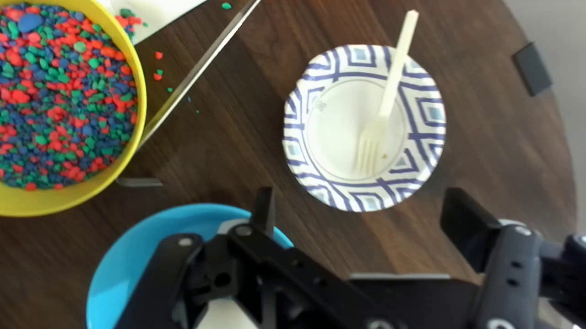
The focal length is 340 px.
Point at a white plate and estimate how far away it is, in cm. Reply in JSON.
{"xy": [334, 98], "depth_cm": 32.9}
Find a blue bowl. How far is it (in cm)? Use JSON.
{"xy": [198, 218], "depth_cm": 28.8}
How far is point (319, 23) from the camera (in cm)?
32.2
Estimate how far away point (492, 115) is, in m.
0.357
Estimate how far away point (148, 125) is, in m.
0.305
